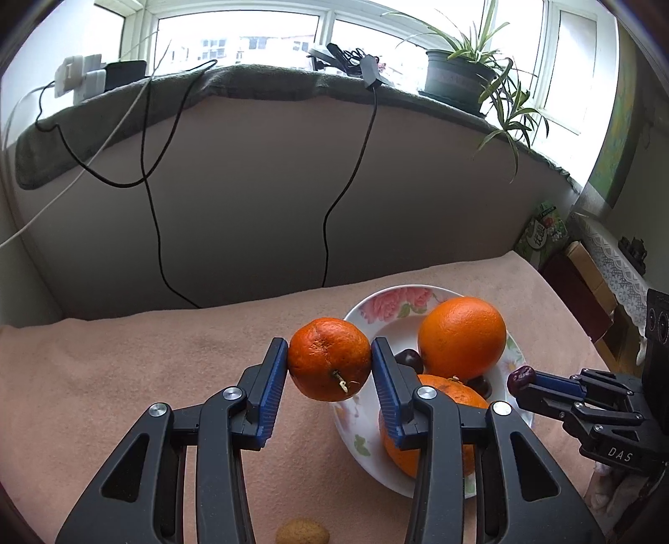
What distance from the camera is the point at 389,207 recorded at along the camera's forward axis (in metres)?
0.386

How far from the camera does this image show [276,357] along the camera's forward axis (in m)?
0.103

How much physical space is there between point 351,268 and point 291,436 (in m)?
0.333

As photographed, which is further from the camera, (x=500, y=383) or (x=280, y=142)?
(x=280, y=142)

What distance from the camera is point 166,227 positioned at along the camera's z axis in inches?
10.63

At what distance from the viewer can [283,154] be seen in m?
0.273

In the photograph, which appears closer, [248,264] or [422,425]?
[422,425]

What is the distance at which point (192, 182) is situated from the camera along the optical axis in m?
0.250

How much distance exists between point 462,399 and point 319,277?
0.344 meters

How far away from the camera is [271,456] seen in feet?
0.434

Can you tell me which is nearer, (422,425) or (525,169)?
(422,425)

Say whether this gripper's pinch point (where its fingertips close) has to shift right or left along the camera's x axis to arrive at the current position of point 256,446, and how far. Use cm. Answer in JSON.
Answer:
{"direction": "left", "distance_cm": 2.3}

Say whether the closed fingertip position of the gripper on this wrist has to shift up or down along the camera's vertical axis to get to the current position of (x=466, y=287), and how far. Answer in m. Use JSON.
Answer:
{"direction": "up", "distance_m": 0.024}

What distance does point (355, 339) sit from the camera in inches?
4.38

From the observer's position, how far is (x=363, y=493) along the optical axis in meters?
0.121

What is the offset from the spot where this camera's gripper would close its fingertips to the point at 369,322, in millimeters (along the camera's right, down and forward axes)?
(31, -1, 65)

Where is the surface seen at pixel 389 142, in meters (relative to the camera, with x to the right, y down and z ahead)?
(0.081, -0.185, 0.310)

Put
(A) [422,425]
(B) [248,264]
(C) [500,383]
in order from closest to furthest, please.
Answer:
1. (A) [422,425]
2. (C) [500,383]
3. (B) [248,264]

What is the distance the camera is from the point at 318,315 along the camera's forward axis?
0.224 m

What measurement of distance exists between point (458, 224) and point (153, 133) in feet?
1.804

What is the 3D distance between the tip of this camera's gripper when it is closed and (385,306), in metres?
0.090

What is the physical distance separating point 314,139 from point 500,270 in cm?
32.0

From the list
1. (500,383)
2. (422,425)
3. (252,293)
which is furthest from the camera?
(252,293)

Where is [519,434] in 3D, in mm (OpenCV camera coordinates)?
(56, 46, 50)

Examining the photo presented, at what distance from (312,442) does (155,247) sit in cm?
29.6

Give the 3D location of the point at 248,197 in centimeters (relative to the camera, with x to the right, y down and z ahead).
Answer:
(-9.9, -9.8, 29.0)

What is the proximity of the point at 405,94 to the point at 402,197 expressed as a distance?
0.164 meters
